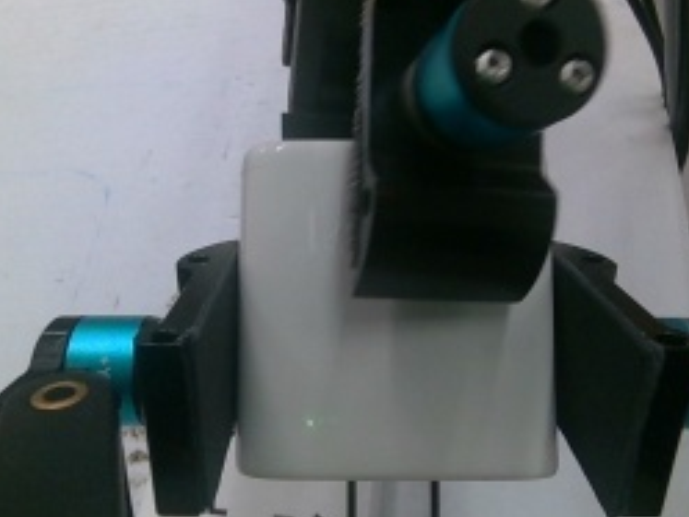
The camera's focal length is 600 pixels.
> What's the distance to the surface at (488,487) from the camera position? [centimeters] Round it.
23
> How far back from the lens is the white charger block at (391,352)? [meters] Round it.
0.09
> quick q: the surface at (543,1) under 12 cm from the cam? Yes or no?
yes
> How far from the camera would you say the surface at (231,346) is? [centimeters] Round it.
9
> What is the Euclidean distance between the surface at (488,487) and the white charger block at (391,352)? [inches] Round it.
7
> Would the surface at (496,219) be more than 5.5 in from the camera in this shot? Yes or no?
no
